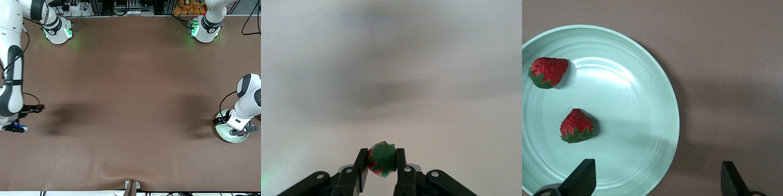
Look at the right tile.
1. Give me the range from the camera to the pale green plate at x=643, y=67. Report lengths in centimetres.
Approximately 22.5 cm
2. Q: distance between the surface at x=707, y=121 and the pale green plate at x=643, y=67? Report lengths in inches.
Approximately 3.6 in
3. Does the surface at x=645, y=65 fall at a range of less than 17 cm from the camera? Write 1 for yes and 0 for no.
0
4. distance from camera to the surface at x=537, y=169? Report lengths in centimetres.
Approximately 25.2 cm
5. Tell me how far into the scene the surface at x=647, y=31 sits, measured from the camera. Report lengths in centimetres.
Approximately 23.3 cm
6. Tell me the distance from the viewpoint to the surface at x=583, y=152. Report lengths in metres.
Approximately 0.251 m
